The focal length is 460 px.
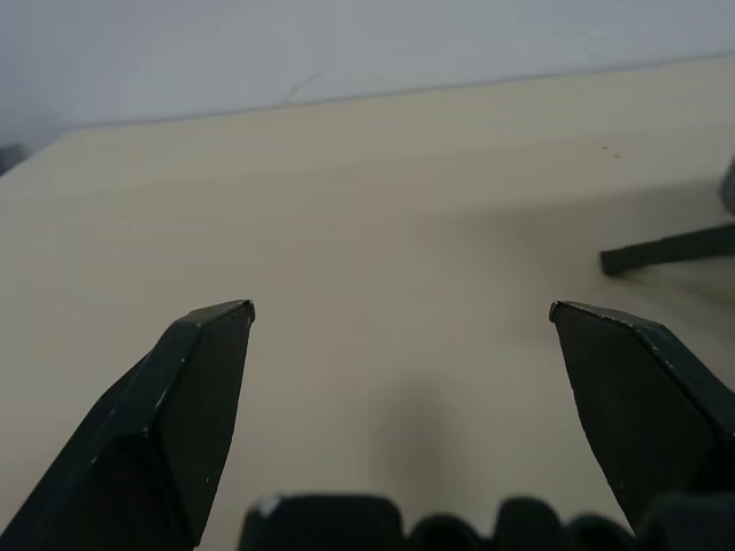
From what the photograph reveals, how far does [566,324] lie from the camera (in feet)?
0.32

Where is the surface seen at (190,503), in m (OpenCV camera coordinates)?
(-0.026, 0.034, 0.067)

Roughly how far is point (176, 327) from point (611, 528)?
0.07m

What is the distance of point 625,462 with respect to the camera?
7.4cm

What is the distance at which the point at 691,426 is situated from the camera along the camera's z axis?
0.06 meters

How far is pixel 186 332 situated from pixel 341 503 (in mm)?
37

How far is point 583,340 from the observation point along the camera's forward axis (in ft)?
0.29

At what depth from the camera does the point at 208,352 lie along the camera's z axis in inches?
2.96

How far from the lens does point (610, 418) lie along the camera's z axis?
7.9cm

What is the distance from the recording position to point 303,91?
1.712ft

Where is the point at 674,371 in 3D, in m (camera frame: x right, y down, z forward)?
(0.045, 0.014, 0.066)

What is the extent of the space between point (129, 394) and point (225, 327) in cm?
2.5

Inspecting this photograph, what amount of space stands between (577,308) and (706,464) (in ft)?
0.13

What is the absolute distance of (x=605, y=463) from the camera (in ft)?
0.26

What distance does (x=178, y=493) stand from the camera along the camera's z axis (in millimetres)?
64

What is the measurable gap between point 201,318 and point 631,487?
0.08 m

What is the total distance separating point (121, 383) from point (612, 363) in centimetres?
8.0

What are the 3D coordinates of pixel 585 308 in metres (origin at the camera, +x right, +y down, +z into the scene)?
(0.045, 0.006, 0.093)
